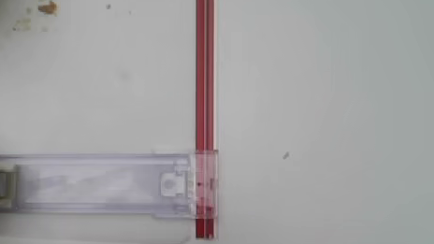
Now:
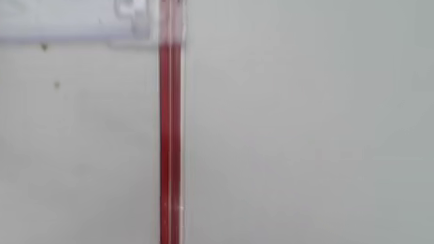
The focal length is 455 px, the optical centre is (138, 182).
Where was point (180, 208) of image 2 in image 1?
[213, 109]
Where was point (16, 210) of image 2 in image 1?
[69, 113]
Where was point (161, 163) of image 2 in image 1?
[194, 69]
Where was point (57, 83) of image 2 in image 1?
[109, 5]
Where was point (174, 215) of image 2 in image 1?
[207, 115]
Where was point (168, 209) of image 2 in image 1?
[202, 110]
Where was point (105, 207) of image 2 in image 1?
[146, 109]
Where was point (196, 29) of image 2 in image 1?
out of view
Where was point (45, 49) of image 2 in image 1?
out of view
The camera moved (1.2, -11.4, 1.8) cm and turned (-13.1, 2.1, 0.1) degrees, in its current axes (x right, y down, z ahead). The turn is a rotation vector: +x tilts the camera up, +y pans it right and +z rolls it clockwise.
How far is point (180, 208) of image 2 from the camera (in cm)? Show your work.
In image 1: (213, 109)
Lens distortion: small
With the camera's turn undone = (213, 109) rotated by (13.1, -2.1, -0.1) degrees = (200, -3)
Parallax in y = -3 - 208 = -211 px
Pixels from centre = -3 - 182 = -185 px
Depth = (focal length * move down - pixels from centre * move ahead) / parallax = (455 * (-11.4) - (-185) * 1.8) / (-211) = (-5187 - (-333)) / (-211) = -4854 / (-211) = 23.0 cm
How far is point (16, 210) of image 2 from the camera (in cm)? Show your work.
In image 1: (69, 113)
Lens distortion: small
With the camera's turn undone = (69, 113) rotated by (13.1, -2.1, -0.1) degrees = (47, 0)
Parallax in y = 0 - 210 = -210 px
Pixels from centre = 0 - 182 = -182 px
Depth = (focal length * move down - pixels from centre * move ahead) / parallax = (455 * (-11.4) - (-182) * 1.8) / (-210) = (-5187 - (-327.6)) / (-210) = -4859.4 / (-210) = 23.1 cm
